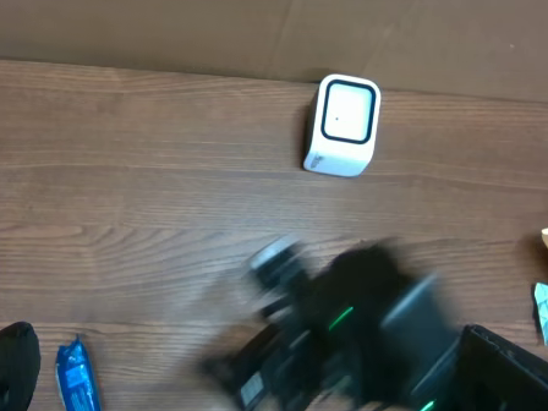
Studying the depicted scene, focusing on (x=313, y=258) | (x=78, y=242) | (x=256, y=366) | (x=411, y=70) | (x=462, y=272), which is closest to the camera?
(x=256, y=366)

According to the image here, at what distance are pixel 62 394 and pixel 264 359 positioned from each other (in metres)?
0.27

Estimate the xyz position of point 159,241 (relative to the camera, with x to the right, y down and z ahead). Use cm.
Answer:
(-15.4, 4.8, 52.4)

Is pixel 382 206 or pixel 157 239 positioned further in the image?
pixel 382 206

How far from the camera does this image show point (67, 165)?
529 mm

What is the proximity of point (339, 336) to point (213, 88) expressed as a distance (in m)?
0.45

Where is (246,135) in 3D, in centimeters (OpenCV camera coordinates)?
(-4.3, -10.7, 60.2)

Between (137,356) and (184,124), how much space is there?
0.33 metres

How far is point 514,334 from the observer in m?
0.59

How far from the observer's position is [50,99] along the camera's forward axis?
55.3cm

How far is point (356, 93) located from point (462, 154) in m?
0.24

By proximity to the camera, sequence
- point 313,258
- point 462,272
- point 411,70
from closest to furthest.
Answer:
point 313,258 → point 462,272 → point 411,70

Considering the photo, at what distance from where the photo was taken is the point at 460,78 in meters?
0.67

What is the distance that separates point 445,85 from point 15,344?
73.6 cm

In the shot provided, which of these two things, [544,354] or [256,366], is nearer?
[256,366]

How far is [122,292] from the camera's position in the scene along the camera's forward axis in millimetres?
493

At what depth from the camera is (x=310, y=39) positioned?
573 millimetres

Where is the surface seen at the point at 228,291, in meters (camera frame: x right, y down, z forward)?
(-0.061, 0.114, 0.523)

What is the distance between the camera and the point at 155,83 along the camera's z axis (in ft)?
1.96

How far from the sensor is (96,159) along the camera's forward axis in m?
0.54

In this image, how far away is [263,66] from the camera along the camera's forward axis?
622 mm

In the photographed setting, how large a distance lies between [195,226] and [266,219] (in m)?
0.10
